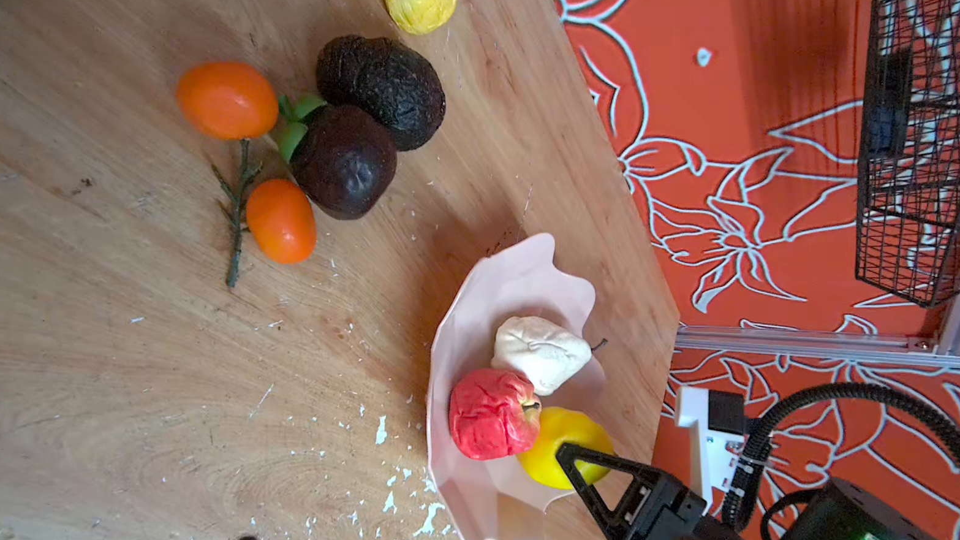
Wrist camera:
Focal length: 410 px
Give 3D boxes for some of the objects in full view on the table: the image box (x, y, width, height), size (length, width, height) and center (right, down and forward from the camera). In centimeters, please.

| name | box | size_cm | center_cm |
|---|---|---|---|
| orange tomato | [176, 62, 102, 78] | [4.0, 2.8, 4.2] | [-13.0, -7.2, 21.3] |
| dark avocado | [290, 105, 107, 115] | [4.7, 4.5, 6.0] | [-8.9, -5.3, 24.5] |

